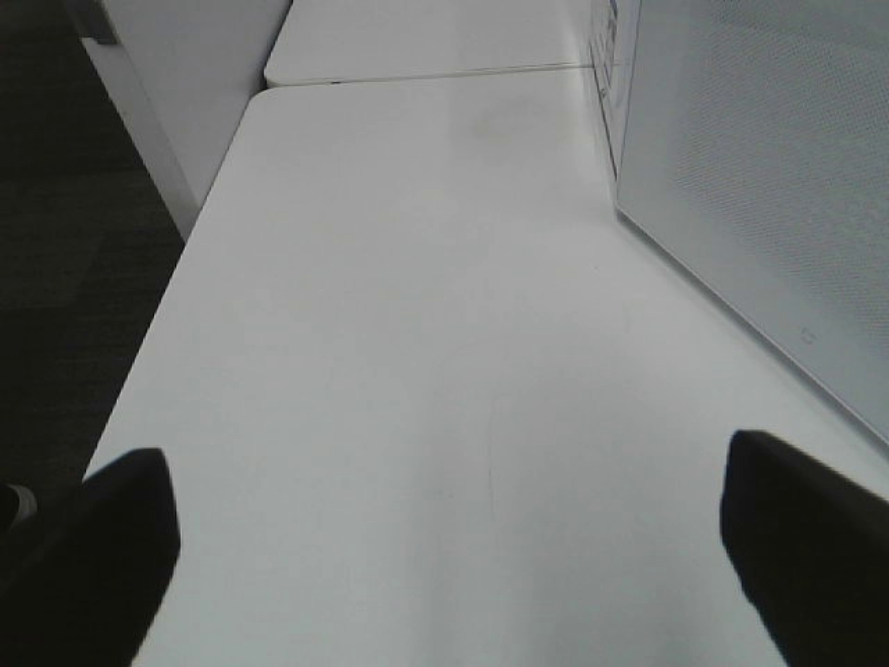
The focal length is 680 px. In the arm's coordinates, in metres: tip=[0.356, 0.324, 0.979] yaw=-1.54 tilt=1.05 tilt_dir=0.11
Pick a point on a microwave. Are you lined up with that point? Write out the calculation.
Microwave: pixel (745, 110)
Going straight down, the gripper lands: below the picture
Error right in the picture ≈ 0.150 m
Error up in the picture ≈ 0.265 m
Picture right, in the arm's axes = (cos(yaw), sin(yaw)) = (cos(-1.54), sin(-1.54)) = (0.031, -1.000)
Picture up, in the arm's axes = (-sin(yaw), cos(yaw)) = (1.000, 0.031)
Move = error right * picture right + error up * picture up = 0.150 * (0.031, -1.000) + 0.265 * (1.000, 0.031) = (0.270, -0.142) m
Target = tip + move = (0.356, 0.324) + (0.270, -0.142) = (0.626, 0.182) m
Distance to move = sqrt(0.270^2 + (-0.142)^2) = 0.305 m
Lined up (within 0.02 m)? 0.305 >= 0.02, so no
